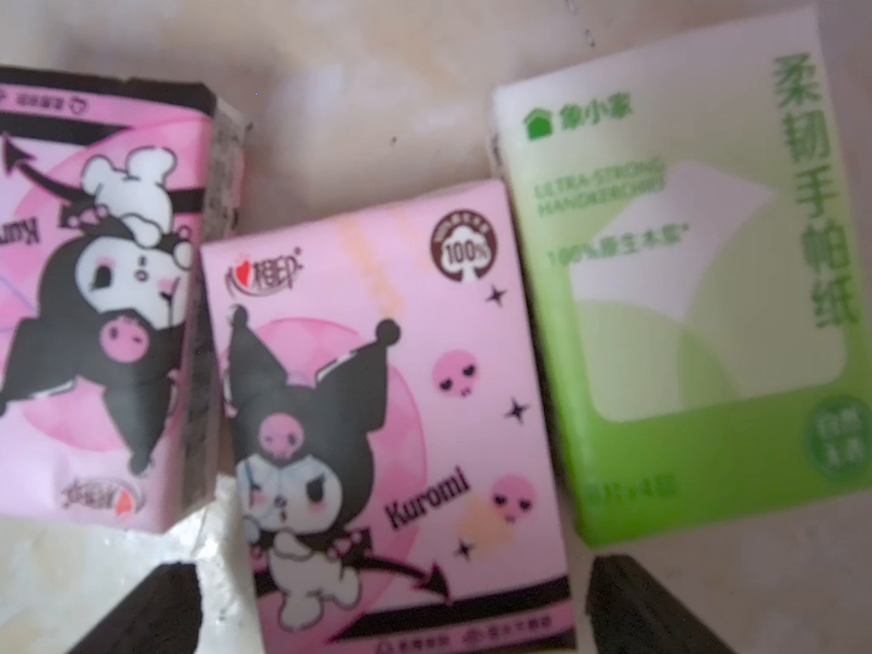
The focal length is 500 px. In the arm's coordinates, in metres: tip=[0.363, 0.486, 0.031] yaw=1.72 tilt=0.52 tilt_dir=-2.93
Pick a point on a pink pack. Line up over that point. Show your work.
Pink pack: at (55, 307)
Where the gripper would land: (388, 602)
Error right in the picture: about -0.056 m
Error up in the picture: about 0.051 m
Picture right, in the arm's axes = (cos(yaw), sin(yaw)) = (cos(1.72), sin(1.72)) = (-0.149, 0.989)
Picture up, in the arm's axes = (-sin(yaw), cos(yaw)) = (-0.989, -0.149)
Move = error right * picture right + error up * picture up = -0.056 * (-0.149, 0.989) + 0.051 * (-0.989, -0.149) = (-0.042, -0.063) m
Goal = tip + move = (0.363, 0.486) + (-0.042, -0.063) = (0.321, 0.423) m
Length of the move = sqrt((-0.042)^2 + (-0.063)^2) = 0.076 m
Lined up to begin with (within 0.02 m)? 0.076 >= 0.02, so no
